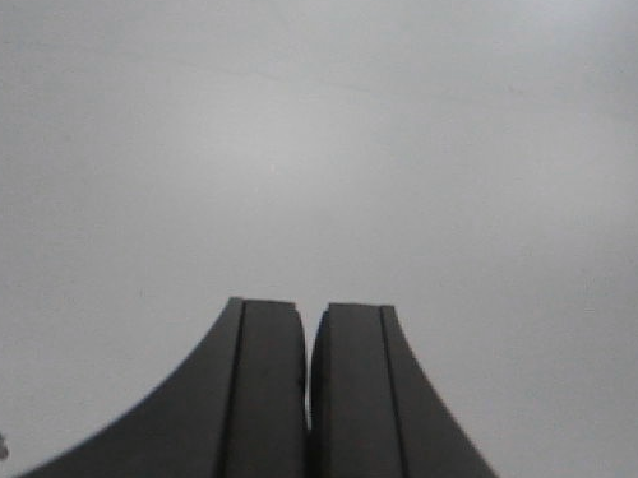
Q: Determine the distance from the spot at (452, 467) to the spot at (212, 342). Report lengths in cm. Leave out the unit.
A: 4.0
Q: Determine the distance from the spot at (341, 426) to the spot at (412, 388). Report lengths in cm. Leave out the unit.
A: 1.4
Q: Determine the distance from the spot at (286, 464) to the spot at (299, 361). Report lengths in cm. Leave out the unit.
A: 2.2
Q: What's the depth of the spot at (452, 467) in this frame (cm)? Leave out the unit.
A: 7.3
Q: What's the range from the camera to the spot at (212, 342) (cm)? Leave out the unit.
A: 9.7
